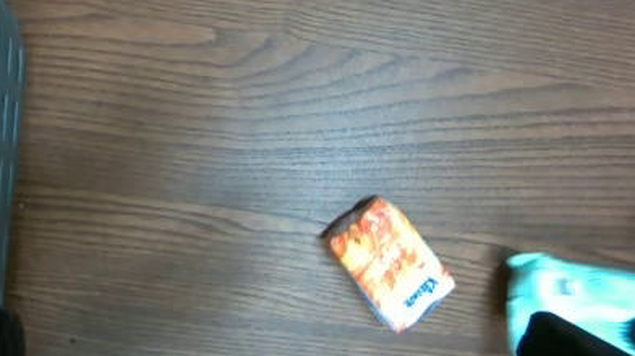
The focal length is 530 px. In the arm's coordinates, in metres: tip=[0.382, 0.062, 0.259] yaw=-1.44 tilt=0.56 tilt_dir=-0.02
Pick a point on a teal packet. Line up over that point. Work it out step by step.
Teal packet: pixel (596, 295)
Spot straight below the gripper: (224, 234)
Offset right in the picture ≈ 0.234 m
Offset up in the picture ≈ -0.034 m
Picture right, in the arm's axes = (cos(yaw), sin(yaw)) = (cos(-1.44), sin(-1.44)) = (0.130, -0.991)
Picture up, in the arm's axes = (-sin(yaw), cos(yaw)) = (0.991, 0.130)
Move = offset right × picture right + offset up × picture up = 0.234 × (0.130, -0.991) + (-0.034) × (0.991, 0.130) = (-0.003, -0.236) m
New position = tip + move = (0.382, 0.062) + (-0.003, -0.236) = (0.379, -0.174) m
Distance to move = √((-0.003)² + (-0.236)²) = 0.236 m
Lined up before the move (within 0.02 m)? 0.236 ≥ 0.02, so no
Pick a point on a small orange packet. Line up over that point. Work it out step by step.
Small orange packet: pixel (391, 262)
Spot straight below the gripper: (224, 234)
Offset right in the picture ≈ 0.106 m
Offset up in the picture ≈ -0.015 m
Picture right, in the arm's axes = (cos(yaw), sin(yaw)) = (cos(-1.44), sin(-1.44)) = (0.130, -0.991)
Picture up, in the arm's axes = (-sin(yaw), cos(yaw)) = (0.991, 0.130)
Move = offset right × picture right + offset up × picture up = 0.106 × (0.130, -0.991) + (-0.015) × (0.991, 0.130) = (-0.001, -0.107) m
New position = tip + move = (0.382, 0.062) + (-0.001, -0.107) = (0.381, -0.045) m
Distance to move = √((-0.001)² + (-0.107)²) = 0.107 m
Lined up before the move (within 0.02 m)? 0.107 ≥ 0.02, so no
